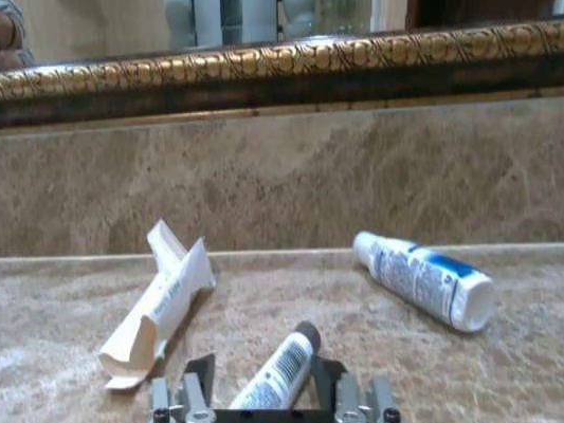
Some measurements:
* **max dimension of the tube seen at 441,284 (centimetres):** 13.5
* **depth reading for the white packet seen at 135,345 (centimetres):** 22.9
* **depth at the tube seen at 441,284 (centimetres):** 26.4
